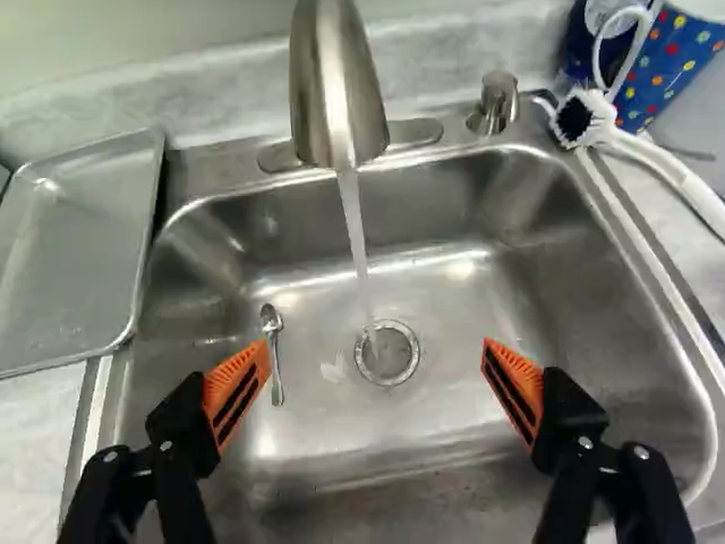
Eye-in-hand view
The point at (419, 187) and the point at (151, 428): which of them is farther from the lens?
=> the point at (419, 187)
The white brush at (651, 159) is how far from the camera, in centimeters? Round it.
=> 32 cm
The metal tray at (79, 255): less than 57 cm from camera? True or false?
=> true
